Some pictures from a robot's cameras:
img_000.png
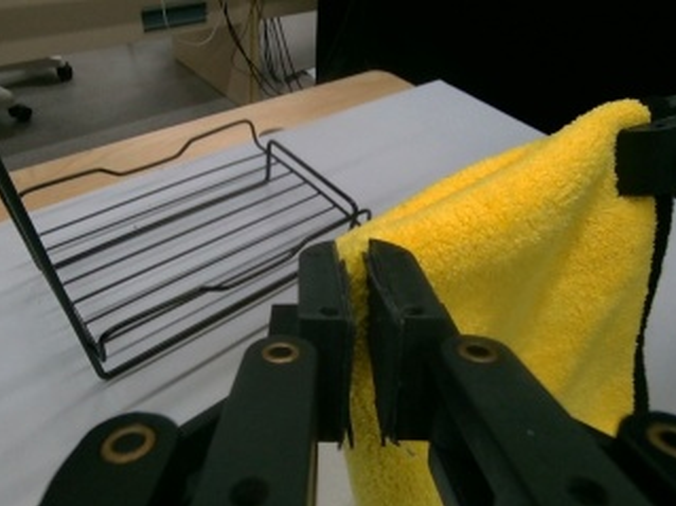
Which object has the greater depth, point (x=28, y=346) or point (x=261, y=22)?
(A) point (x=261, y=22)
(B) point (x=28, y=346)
(A) point (x=261, y=22)

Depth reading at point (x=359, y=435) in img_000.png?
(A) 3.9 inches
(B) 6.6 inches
(A) 3.9 inches

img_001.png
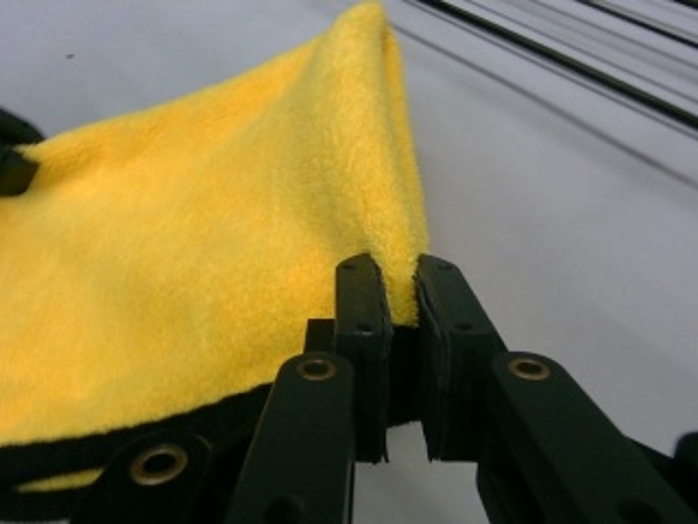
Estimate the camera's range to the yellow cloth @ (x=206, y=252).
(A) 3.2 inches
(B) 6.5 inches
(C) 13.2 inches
(B) 6.5 inches

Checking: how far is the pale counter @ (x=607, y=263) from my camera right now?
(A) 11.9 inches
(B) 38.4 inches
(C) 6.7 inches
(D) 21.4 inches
(C) 6.7 inches

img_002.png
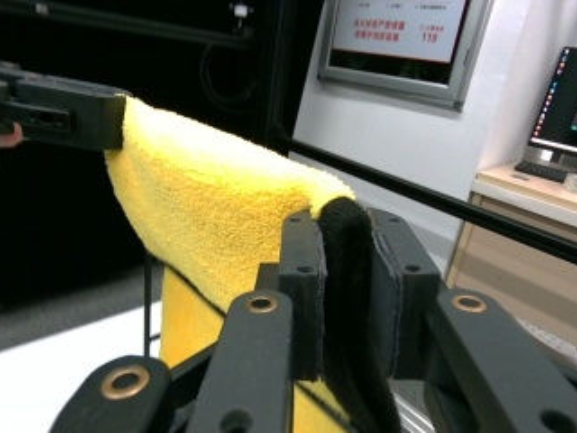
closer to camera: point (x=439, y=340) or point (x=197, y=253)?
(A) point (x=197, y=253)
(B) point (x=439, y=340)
(B) point (x=439, y=340)

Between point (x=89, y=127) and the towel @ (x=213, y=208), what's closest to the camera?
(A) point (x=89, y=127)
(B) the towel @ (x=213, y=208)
(B) the towel @ (x=213, y=208)

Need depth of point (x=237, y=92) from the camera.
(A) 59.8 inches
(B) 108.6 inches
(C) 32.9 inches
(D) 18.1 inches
(A) 59.8 inches

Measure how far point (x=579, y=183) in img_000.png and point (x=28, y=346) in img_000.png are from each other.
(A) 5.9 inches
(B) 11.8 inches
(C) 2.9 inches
(B) 11.8 inches

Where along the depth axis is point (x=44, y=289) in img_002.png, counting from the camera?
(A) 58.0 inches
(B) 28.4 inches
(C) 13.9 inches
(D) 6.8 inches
(A) 58.0 inches

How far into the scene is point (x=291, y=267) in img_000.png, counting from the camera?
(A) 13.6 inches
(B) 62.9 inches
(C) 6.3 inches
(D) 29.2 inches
(A) 13.6 inches

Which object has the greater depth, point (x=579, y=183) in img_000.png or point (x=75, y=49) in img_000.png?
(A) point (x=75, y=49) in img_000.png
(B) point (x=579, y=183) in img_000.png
(A) point (x=75, y=49) in img_000.png

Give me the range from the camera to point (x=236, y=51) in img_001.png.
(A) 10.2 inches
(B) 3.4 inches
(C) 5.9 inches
(A) 10.2 inches

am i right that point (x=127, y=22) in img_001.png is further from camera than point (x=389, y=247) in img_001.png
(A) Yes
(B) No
(A) Yes

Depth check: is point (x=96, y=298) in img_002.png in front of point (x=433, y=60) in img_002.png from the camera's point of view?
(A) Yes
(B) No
(B) No

